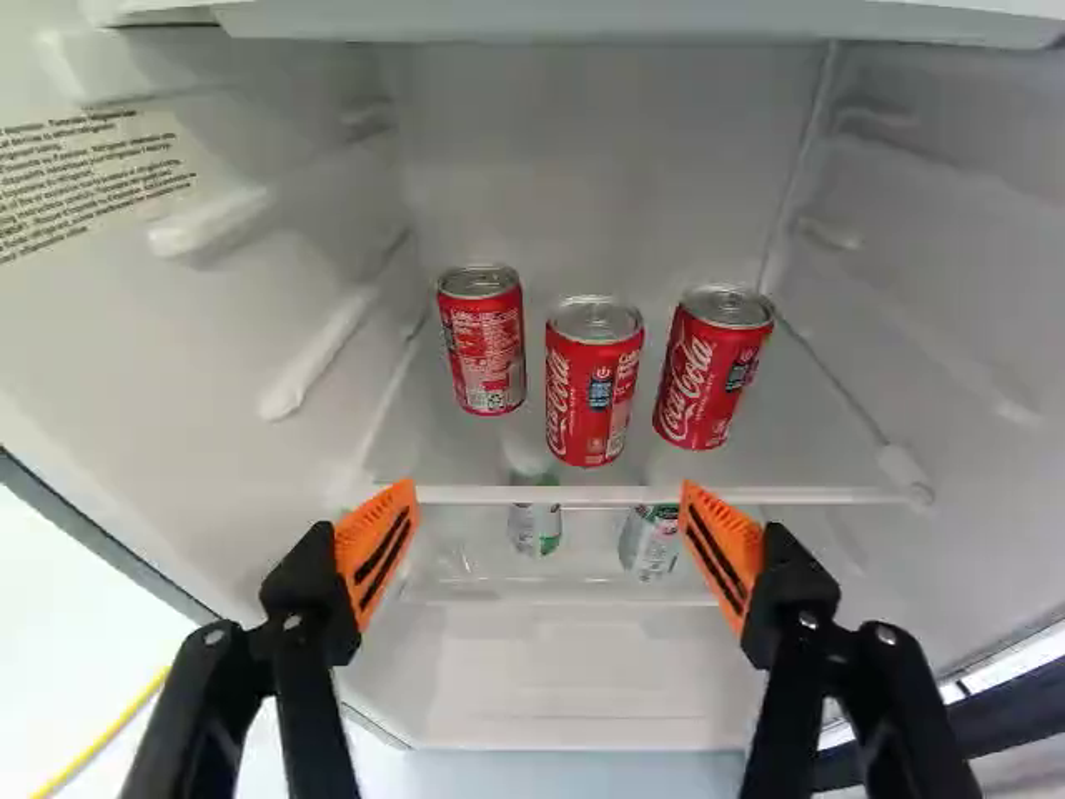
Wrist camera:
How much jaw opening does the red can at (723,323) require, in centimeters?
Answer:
5.4 centimeters
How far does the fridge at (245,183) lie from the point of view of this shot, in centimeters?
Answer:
18.6 centimeters
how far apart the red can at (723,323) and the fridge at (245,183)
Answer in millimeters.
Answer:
254 millimeters
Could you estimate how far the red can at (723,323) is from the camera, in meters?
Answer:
0.224 meters
